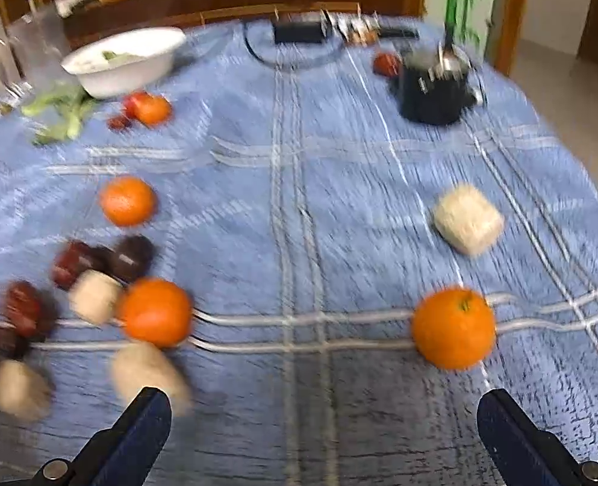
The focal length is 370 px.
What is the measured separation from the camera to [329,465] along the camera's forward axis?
0.124 meters

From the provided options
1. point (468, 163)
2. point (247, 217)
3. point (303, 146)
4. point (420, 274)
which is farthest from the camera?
point (303, 146)

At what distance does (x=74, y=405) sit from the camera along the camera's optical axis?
14.4 cm

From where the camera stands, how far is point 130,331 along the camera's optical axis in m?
0.151

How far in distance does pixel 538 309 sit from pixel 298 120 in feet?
0.748

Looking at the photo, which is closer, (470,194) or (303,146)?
(470,194)

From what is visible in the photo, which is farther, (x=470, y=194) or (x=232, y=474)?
(x=470, y=194)

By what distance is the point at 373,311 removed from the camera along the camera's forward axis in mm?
169

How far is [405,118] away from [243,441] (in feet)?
0.883

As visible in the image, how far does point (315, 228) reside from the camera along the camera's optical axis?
0.621 feet

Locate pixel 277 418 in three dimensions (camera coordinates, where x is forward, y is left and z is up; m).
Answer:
(0.139, 0.010, -0.071)

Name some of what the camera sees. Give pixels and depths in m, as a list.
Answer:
- lone orange (453, 329): 0.133 m

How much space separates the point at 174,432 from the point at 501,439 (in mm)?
125

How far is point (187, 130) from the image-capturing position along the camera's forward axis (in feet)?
0.936

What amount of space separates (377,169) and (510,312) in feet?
0.433

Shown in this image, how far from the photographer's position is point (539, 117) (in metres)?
0.275

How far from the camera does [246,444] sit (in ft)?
0.431

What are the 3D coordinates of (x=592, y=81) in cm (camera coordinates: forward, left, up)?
(240.7, -267.1, 162.4)
